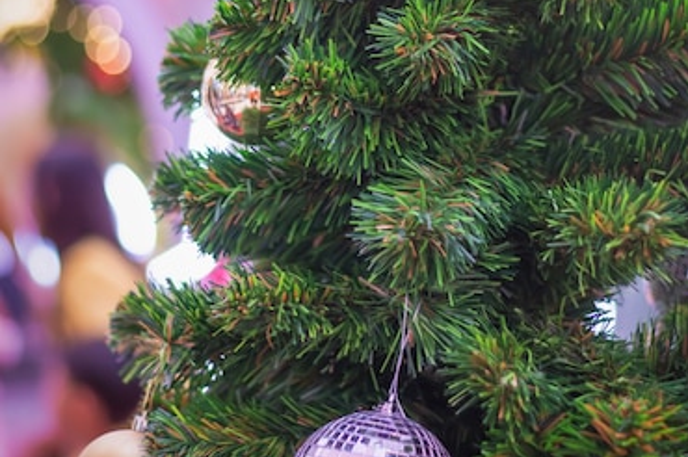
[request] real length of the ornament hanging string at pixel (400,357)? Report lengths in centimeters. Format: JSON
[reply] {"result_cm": 5.5}
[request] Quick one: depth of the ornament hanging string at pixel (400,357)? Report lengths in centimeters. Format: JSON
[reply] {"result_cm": 79.1}
